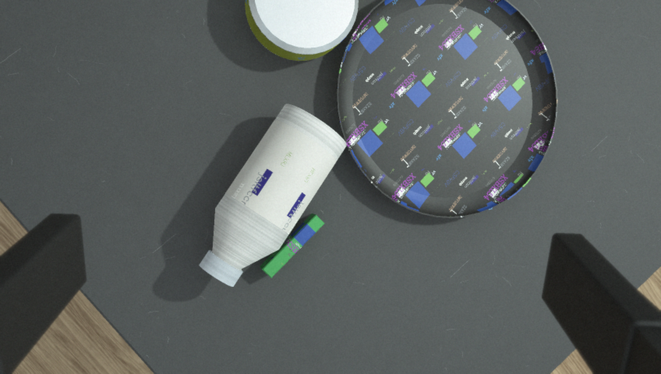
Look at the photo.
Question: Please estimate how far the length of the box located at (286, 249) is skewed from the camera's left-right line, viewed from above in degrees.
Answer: 45

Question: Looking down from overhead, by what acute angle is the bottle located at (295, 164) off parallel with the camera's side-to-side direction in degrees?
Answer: 56

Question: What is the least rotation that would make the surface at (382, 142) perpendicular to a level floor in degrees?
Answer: 90

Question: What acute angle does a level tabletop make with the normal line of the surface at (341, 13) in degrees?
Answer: 90

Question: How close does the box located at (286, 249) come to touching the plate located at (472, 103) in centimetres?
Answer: 5.0

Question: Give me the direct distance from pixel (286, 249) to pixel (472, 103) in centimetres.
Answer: 20.4

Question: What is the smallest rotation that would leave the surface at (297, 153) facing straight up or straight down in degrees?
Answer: 7

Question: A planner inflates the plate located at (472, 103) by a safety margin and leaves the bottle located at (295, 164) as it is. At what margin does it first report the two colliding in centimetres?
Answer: 0.6

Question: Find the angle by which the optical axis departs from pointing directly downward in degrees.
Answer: 13

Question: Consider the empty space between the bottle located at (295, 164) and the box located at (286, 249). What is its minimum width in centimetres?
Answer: 0.6

